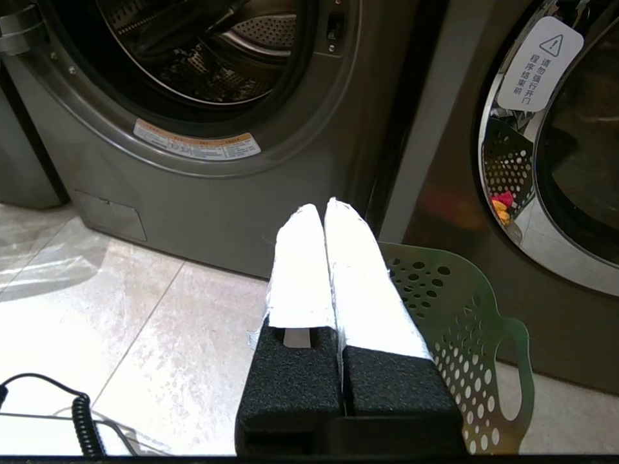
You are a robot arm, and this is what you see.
Which has the lower depth value, pixel [37, 48] or pixel [28, 247]?
[A] pixel [37, 48] [B] pixel [28, 247]
A

Which has the lower depth value, pixel [147, 233] or pixel [518, 116]?
[A] pixel [147, 233] [B] pixel [518, 116]
B

Tell me the distance from the viewpoint to pixel [412, 295].
[A] 34.2 centimeters [B] 72.7 centimeters
B

Camera distance of pixel [406, 250]?
[A] 66.0 centimeters [B] 43.3 centimeters
A

Estimate the distance between the camera and pixel [375, 174].
[A] 40.8 centimeters [B] 70.5 centimeters
B

need distance pixel [518, 116] to pixel [406, 250]
[A] 53.2 centimeters [B] 24.8 centimeters
B

